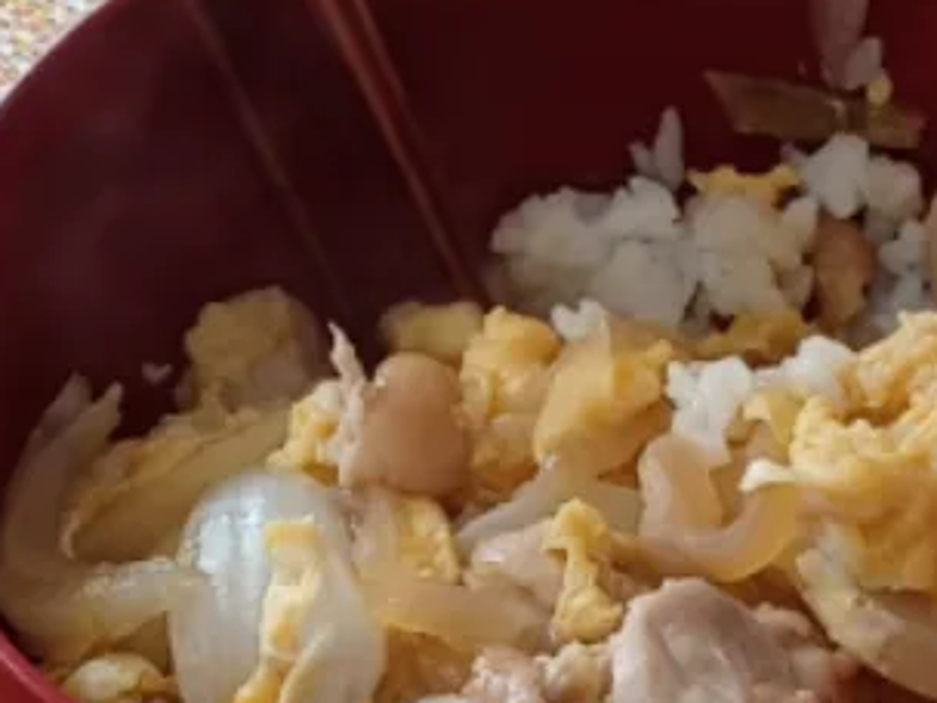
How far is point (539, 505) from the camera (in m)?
0.36
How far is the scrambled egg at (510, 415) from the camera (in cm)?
36.8
